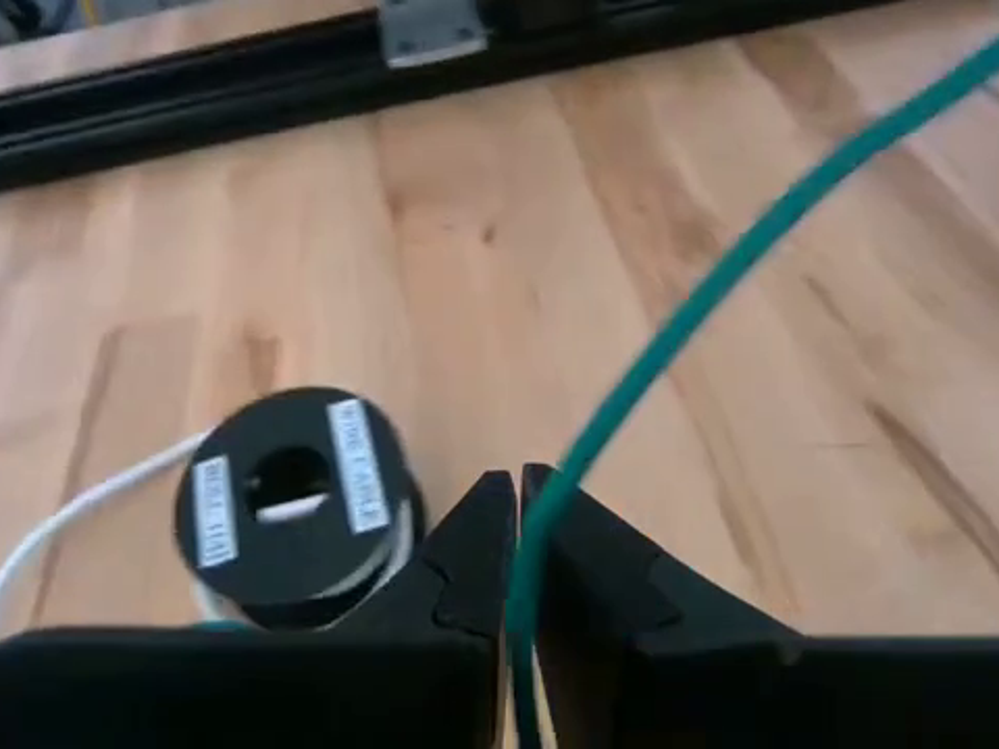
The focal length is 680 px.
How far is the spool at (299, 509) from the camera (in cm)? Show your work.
Actual size ≈ 6.4 cm
Endpoints: (185, 563), (403, 460)
Apparent size = sqrt((403 - 185)^2 + (563 - 460)^2) = 241 px
Depth = focal length * actual size / apparent size = 680 * 6.4 / 241 = 18.1 cm
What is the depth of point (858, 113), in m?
0.301
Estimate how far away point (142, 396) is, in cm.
26.3
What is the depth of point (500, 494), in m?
0.092
